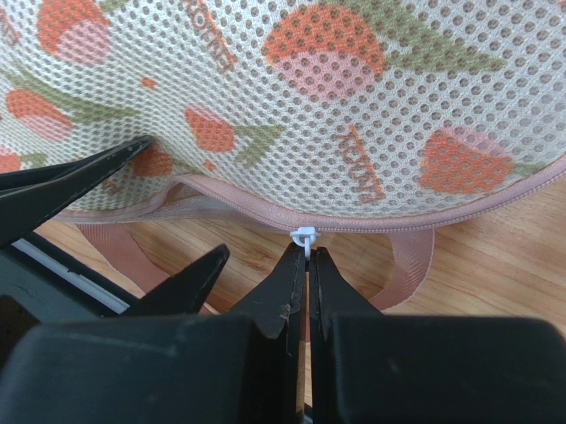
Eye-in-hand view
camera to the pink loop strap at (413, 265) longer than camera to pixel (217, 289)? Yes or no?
No
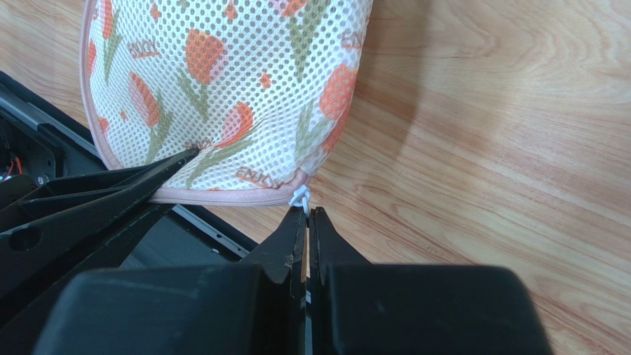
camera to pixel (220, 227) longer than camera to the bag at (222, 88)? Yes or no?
Yes
